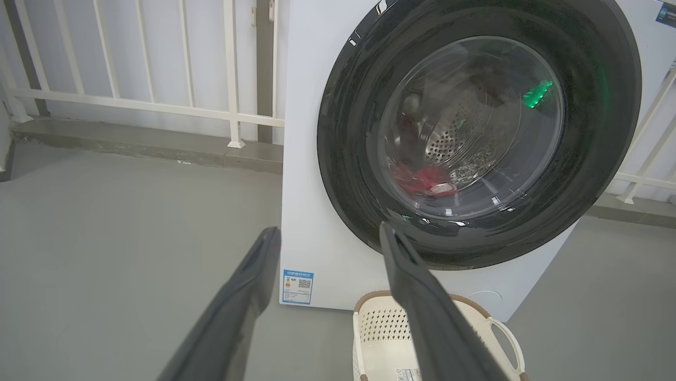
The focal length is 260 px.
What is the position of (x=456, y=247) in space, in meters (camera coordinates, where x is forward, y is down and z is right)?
(0.464, 0.112, 0.218)

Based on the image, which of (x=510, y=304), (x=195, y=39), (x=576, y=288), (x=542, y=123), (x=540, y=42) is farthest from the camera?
(x=195, y=39)

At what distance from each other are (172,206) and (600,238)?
1679mm

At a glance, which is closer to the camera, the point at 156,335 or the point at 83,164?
the point at 156,335

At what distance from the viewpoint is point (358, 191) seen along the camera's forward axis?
42.7 centimetres

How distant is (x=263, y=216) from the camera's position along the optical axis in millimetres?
869

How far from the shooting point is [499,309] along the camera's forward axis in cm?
60.5

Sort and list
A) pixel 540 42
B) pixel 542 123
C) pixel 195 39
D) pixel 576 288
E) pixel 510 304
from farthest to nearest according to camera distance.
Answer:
pixel 195 39 → pixel 576 288 → pixel 510 304 → pixel 542 123 → pixel 540 42

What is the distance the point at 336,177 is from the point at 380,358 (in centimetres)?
39.0

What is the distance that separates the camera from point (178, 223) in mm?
779

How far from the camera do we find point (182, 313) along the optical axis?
543mm

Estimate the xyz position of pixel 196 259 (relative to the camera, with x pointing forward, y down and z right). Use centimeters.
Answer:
(67.7, 19.3, -35.8)

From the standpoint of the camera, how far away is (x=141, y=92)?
109.6 centimetres

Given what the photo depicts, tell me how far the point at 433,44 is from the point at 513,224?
0.33 metres

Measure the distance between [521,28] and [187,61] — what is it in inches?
43.46

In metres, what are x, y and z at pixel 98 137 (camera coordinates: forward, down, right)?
(1.086, -0.204, -1.005)

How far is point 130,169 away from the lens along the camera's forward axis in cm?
100.5

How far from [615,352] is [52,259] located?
4.634 ft

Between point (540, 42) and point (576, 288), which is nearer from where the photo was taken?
point (540, 42)

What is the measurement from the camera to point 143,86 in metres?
1.08

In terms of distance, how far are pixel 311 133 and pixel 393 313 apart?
404mm

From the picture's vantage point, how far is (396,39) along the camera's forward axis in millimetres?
327

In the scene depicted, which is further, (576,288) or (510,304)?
(576,288)
